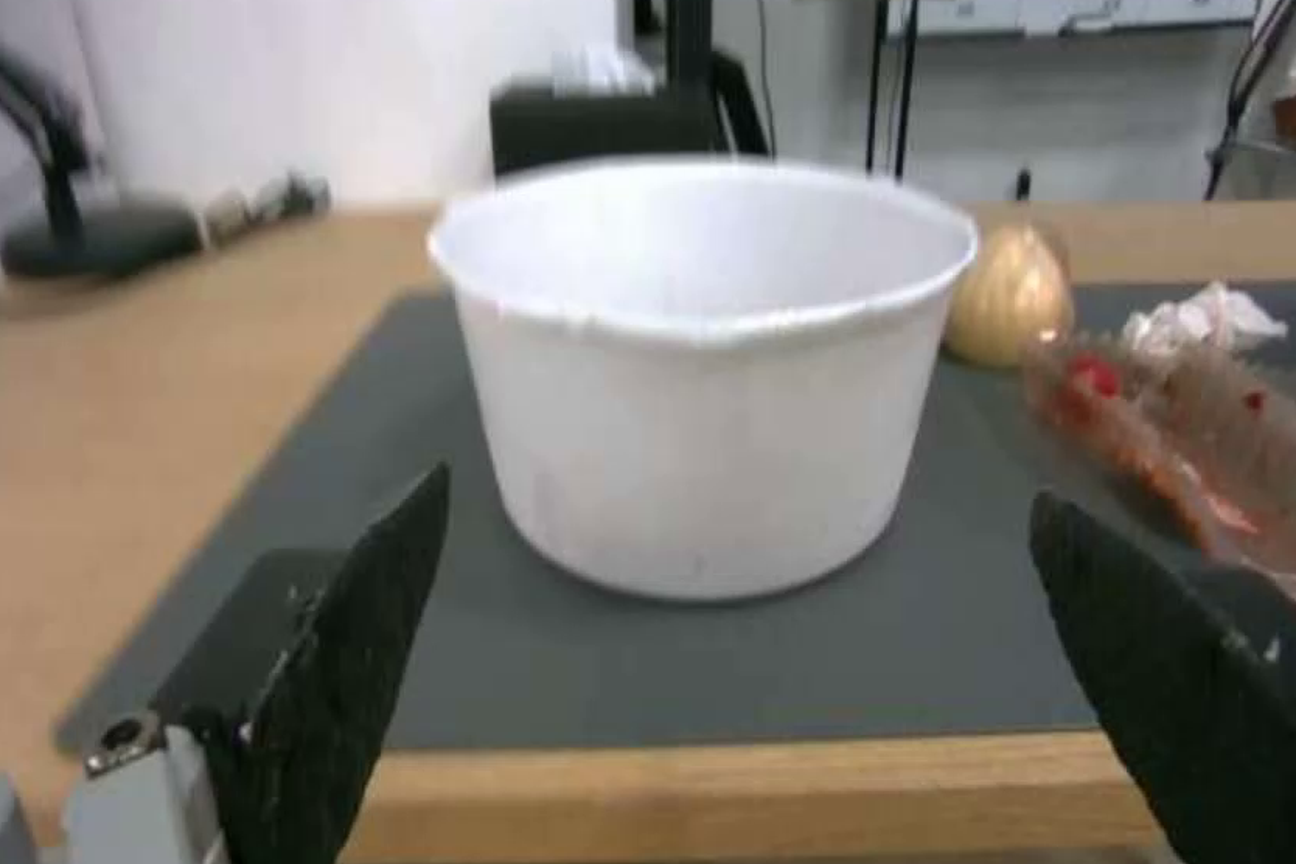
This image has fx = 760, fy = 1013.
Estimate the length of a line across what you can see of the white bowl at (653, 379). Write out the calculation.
Actual size ≈ 17.9 cm
Edges: (473, 379), (930, 379)
Size in pixels = 930 − 473 = 457 px
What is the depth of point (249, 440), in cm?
41.9
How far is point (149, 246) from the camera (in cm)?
63.9
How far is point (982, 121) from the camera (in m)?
2.860
